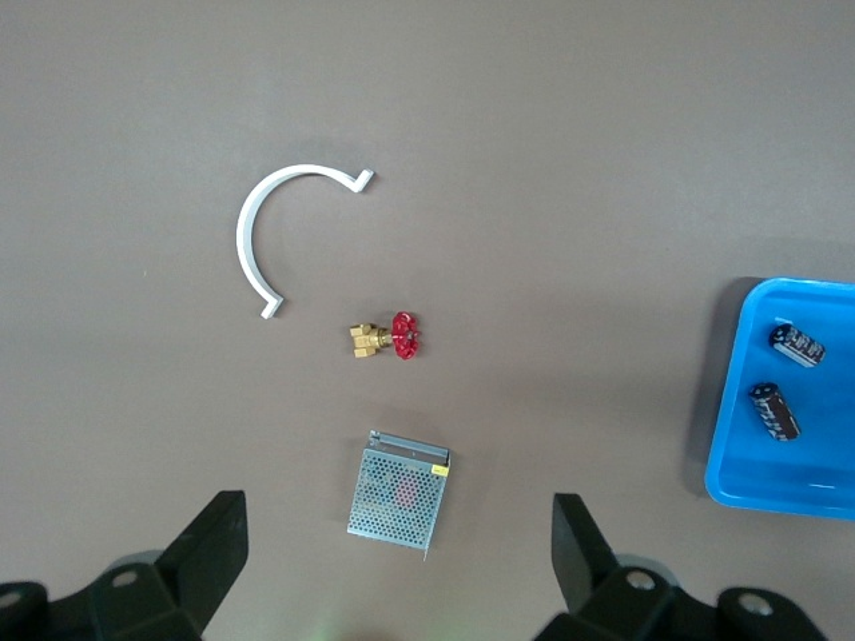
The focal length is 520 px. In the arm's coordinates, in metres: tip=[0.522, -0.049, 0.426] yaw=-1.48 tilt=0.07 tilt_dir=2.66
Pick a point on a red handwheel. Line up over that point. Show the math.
Red handwheel: at (405, 326)
Spot straight below the gripper: (438, 324)
Error right in the image ≈ -0.034 m
Error up in the image ≈ 0.003 m
Image right, in the arm's axes = (cos(yaw), sin(yaw)) = (cos(-1.48), sin(-1.48)) = (0.091, -0.996)
Image up, in the arm's axes = (-sin(yaw), cos(yaw)) = (0.996, 0.091)
Move = error right × image right + error up × image up = -0.034 × (0.091, -0.996) + 0.003 × (0.996, 0.091) = (0.000, 0.034) m
Goal = tip + move = (0.522, -0.049) + (0.000, 0.034) = (0.522, -0.015) m
Length of the move = √(0.000² + 0.034²) = 0.034 m
Lined up already (within 0.02 m)? 0.034 ≥ 0.02, so no
